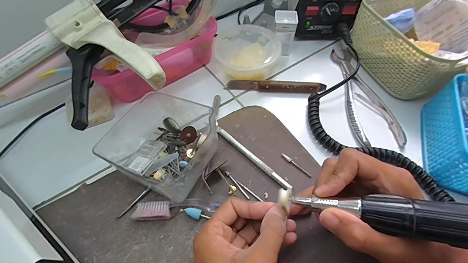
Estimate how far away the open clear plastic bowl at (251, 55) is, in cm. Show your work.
Edge pixels: (212, 51), (281, 51)
Actual size across the line of sight ~ 11.0 cm
Size in pixels = 281 - 212 = 69 px
Focal length ~ 230 px
Depth = focal length * actual size / size in pixels = 230 * 11.0 / 69 = 36.7 cm
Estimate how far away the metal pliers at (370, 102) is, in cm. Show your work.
Edge pixels: (334, 48), (400, 148)
Actual size across the line of sight ~ 18.0 cm
Size in pixels = sqrt((400 - 334)**2 + (148 - 48)**2) = 120 px
Depth = focal length * actual size / size in pixels = 230 * 18.0 / 120 = 34.5 cm
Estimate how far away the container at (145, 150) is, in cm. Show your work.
Edge pixels: (218, 95), (157, 192)
Actual size across the line of sight ~ 13.5 cm
Size in pixels = sqrt((218 - 157)**2 + (192 - 95)**2) = 115 px
Depth = focal length * actual size / size in pixels = 230 * 13.5 / 115 = 27.0 cm
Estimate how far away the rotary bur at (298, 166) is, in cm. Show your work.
Edge pixels: (281, 153), (311, 177)
Actual size across the line of sight ~ 4.7 cm
Size in pixels = sqrt((311 - 281)**2 + (177 - 153)**2) = 38 px
Depth = focal length * actual size / size in pixels = 230 * 4.7 / 38 = 28.4 cm
